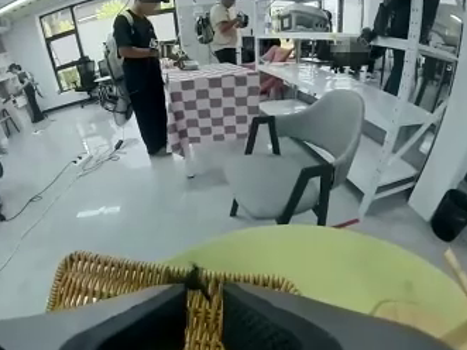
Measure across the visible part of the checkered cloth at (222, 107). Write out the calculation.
Physical size ≈ 63.9 cm
Edges: (169, 109), (259, 106)
Size in the image = √((259 − 169)² + (109 − 106)²) = 90 px
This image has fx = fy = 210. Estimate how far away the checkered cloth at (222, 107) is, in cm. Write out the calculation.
Depth = focal length × physical size / size in the image = 210 × 63.9 / 90 = 149.1 cm
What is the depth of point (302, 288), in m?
0.259
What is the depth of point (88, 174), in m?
1.999
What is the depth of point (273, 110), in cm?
251.9
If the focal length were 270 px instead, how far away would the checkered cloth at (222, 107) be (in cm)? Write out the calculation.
Depth = focal length × physical size / size in the image = 270 × 63.9 / 90 = 191.7 cm
